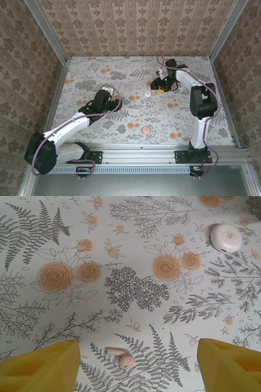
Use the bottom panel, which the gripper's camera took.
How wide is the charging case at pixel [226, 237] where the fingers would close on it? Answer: approx. 4.8 cm
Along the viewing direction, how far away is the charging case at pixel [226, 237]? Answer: approx. 26.8 cm
